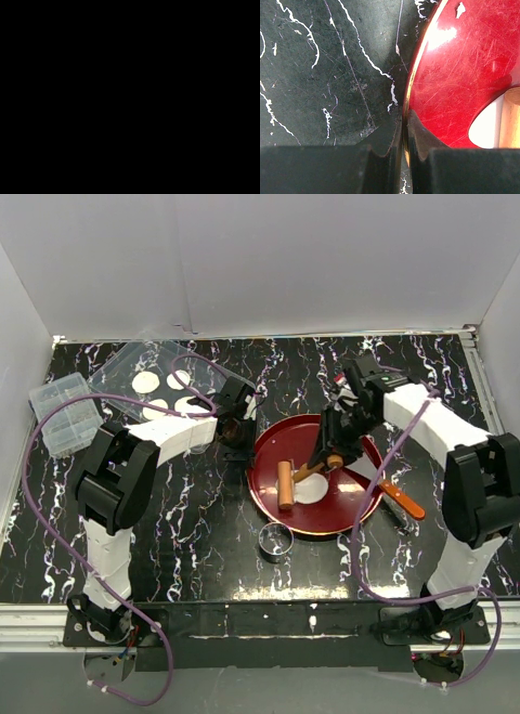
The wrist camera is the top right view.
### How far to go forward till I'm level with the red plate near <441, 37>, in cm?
2.5 cm

